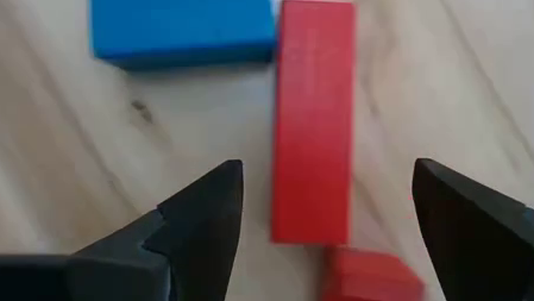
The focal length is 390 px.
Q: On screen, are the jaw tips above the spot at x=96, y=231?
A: yes
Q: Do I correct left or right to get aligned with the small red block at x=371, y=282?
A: right
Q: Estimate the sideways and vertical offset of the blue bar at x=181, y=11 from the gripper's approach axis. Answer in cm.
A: left by 4.7, up by 4.2
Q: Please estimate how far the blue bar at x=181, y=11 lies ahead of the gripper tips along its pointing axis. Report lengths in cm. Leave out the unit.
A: 3.5
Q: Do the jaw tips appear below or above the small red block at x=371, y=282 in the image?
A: above
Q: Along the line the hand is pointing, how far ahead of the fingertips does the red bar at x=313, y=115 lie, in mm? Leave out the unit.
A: 36
